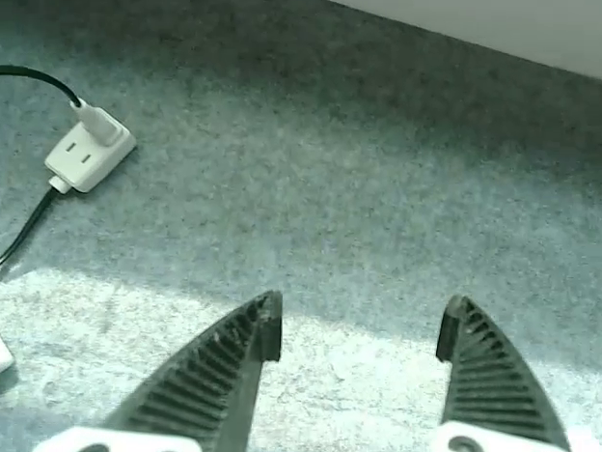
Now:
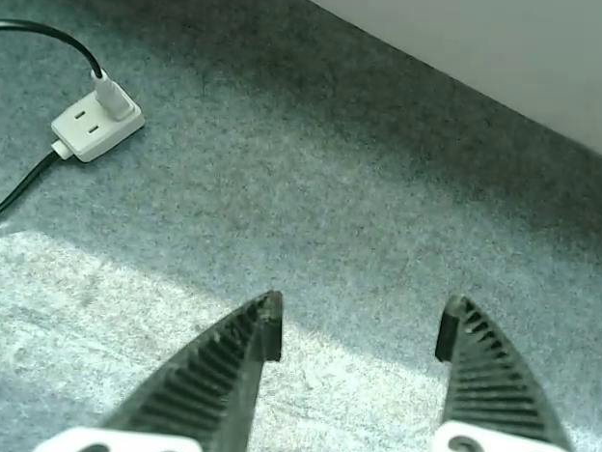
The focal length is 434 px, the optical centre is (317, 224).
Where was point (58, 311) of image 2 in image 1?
[79, 341]
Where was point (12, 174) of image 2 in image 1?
[17, 216]
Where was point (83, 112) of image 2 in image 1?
[73, 143]
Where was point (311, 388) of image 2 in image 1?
[341, 380]
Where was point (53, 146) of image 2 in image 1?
[51, 182]
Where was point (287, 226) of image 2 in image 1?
[294, 220]
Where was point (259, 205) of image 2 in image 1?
[262, 204]
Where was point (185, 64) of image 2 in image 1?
[167, 76]
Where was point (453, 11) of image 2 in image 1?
out of view
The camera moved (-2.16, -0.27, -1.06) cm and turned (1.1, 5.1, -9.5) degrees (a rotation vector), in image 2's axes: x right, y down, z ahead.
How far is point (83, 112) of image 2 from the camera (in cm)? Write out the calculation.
Same point in image 1: (73, 143)
Lens distortion: small
With the camera's turn undone = (73, 143) rotated by (-1.1, -5.1, 9.5) degrees = (38, 103)
Parallax in x = 38 - 83 = -45 px
Pixels from centre = 38 - 317 = -279 px
Depth = (focal length * move right - pixels from centre * move ahead) / parallax = (434 * (-2.16) - (-279) * (-1.06)) / (-45) = (-937.44 - 295.74) / (-45) = -1233.18 / (-45) = 27.4 cm
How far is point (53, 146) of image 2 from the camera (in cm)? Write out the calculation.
Same point in image 1: (51, 182)
Lens distortion: small
With the camera's turn undone = (51, 182) rotated by (-1.1, -5.1, 9.5) degrees = (6, 139)
Parallax in x = 6 - 53 = -47 px
Pixels from centre = 6 - 317 = -311 px
Depth = (focal length * move right - pixels from centre * move ahead) / parallax = (434 * (-2.16) - (-311) * (-1.06)) / (-47) = (-937.44 - 329.66) / (-47) = -1267.1 / (-47) = 27.0 cm
